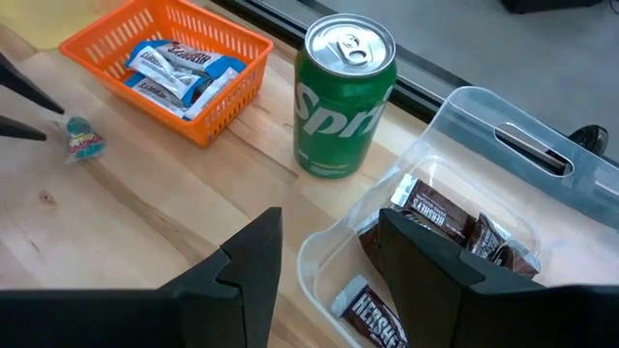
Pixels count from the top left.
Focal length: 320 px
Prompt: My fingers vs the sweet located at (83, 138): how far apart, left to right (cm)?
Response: Best guess: 21.0 centimeters to the left.

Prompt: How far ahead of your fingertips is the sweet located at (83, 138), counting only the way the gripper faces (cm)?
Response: 17.3 centimeters ahead.

